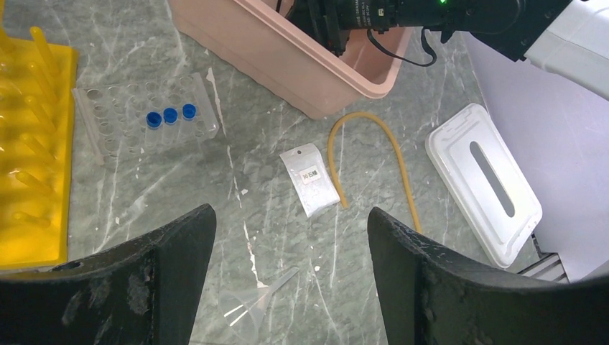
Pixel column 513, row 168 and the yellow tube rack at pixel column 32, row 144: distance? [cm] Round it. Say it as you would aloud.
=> seventy-eight centimetres
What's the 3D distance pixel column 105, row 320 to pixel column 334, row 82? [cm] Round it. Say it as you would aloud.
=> thirty-two centimetres
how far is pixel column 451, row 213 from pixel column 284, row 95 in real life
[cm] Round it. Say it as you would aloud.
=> thirty-seven centimetres
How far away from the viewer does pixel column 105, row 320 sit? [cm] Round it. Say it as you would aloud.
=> seven centimetres
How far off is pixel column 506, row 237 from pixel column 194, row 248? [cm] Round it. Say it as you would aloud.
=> sixty-four centimetres
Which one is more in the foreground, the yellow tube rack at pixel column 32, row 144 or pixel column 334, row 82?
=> the yellow tube rack at pixel column 32, row 144
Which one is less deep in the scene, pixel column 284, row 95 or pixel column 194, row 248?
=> pixel column 194, row 248
